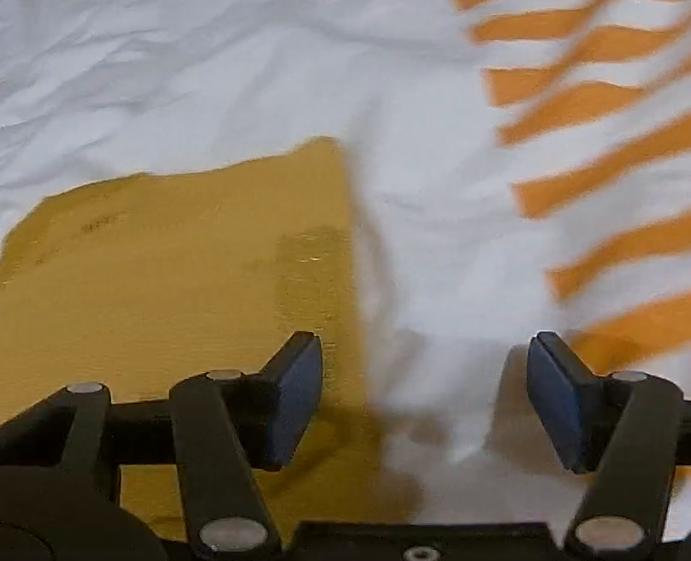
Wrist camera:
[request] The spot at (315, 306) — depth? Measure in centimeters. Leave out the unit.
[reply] 17.2
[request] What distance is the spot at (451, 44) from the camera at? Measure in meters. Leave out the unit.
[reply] 0.223
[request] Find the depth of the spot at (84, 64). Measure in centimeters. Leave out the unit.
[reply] 31.8
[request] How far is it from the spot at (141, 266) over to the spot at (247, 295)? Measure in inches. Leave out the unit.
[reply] 1.8
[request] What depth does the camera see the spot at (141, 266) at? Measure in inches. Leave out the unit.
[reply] 8.0
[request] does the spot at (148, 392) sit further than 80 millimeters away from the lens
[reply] Yes.
